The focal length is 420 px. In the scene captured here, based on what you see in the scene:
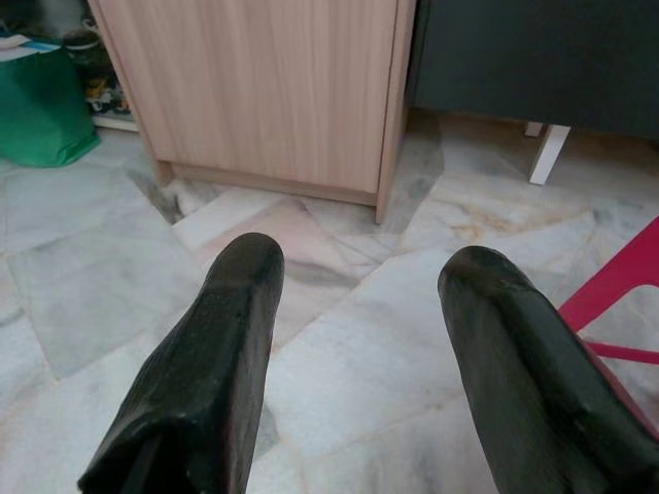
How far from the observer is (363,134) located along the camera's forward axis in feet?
2.614

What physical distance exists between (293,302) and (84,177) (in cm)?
68.4

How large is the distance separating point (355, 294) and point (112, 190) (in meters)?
0.673

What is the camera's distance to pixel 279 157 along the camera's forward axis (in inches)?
34.86

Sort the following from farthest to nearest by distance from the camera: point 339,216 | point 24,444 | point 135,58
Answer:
1. point 339,216
2. point 135,58
3. point 24,444

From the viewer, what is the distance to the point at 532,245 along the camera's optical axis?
0.927m

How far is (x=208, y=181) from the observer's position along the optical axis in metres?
1.052

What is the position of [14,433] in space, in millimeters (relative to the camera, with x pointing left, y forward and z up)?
(500, 645, -286)

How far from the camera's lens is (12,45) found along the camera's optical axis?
40.26 inches

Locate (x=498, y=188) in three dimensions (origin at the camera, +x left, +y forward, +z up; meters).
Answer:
(-0.418, 1.062, 0.156)

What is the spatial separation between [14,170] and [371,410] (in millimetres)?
1103

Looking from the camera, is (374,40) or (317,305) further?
(317,305)

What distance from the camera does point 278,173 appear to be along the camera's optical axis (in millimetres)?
916

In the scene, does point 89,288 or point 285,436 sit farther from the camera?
point 89,288

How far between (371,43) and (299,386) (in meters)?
0.578

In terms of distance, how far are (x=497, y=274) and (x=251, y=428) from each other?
0.185 ft

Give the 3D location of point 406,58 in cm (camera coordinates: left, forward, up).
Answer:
(-13.4, 78.2, 36.2)

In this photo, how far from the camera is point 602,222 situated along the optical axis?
98.0cm

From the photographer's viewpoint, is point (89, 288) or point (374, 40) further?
point (89, 288)

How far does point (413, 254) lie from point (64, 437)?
704 millimetres

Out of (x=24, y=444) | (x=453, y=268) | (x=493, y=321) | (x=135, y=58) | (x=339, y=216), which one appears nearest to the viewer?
(x=493, y=321)

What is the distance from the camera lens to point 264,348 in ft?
0.279

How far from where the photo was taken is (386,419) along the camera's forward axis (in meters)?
0.664
